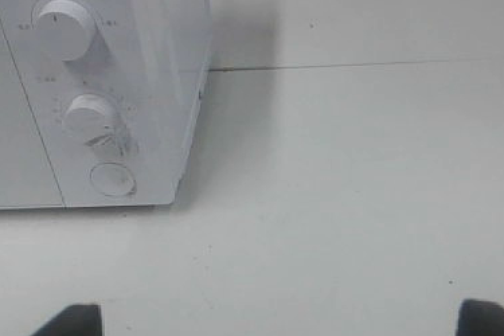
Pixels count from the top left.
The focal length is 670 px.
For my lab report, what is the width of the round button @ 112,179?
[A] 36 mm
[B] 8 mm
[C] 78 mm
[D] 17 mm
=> [A]
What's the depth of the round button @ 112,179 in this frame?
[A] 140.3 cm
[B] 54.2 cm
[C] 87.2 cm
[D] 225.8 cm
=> [B]
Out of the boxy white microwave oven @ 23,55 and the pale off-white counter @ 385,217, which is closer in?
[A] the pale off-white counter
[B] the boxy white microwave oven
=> [B]
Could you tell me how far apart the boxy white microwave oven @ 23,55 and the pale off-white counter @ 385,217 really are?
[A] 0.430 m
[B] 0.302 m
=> [B]
